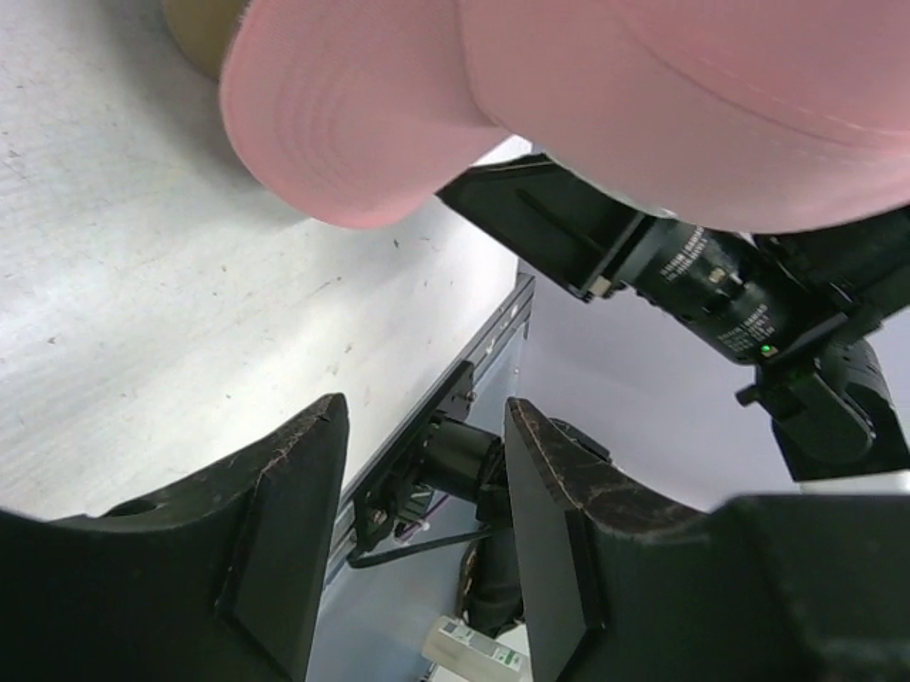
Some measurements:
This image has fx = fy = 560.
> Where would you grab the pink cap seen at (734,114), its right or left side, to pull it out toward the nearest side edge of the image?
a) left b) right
b
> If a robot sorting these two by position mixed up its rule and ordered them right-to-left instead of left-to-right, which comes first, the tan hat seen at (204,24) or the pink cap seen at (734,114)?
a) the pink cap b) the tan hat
a
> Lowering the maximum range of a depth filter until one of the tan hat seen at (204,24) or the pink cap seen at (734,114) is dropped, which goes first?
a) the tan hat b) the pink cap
a
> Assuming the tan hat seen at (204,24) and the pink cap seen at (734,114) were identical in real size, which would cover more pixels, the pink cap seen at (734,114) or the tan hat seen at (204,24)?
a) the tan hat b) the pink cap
b
